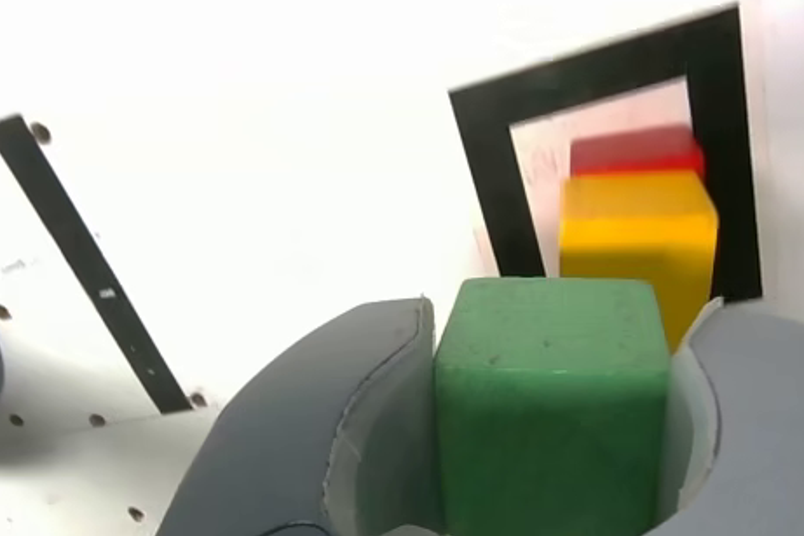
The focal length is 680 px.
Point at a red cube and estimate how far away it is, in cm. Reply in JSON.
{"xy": [635, 151], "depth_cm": 22.4}
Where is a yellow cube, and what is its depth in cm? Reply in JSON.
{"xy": [639, 255], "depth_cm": 17.7}
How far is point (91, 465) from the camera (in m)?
0.378
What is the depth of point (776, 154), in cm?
23.4
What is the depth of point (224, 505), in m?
0.079
